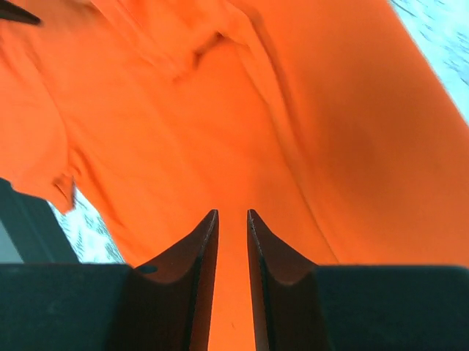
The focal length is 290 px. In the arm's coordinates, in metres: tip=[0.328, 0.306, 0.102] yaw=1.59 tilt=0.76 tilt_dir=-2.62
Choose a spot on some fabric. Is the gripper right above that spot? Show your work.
Fabric: pixel (310, 117)
Going straight down, the gripper lands at: (277, 181)
Gap right in the image ≈ 0.023 m
Gap up in the image ≈ 0.049 m
Image right, in the arm's axes = (cos(yaw), sin(yaw)) = (cos(1.59), sin(1.59)) = (-0.019, 1.000)
Image up, in the arm's axes = (-sin(yaw), cos(yaw)) = (-1.000, -0.019)
Move = gap right × image right + gap up × image up = 0.023 × (-0.019, 1.000) + 0.049 × (-1.000, -0.019) = (-0.049, 0.022) m
Goal = tip + move = (0.328, 0.306) + (-0.049, 0.022) = (0.279, 0.328) m
Length of the move = √((-0.049)² + 0.022²) = 0.054 m
Lined up (within 0.02 m)? 0.054 ≥ 0.02, so no
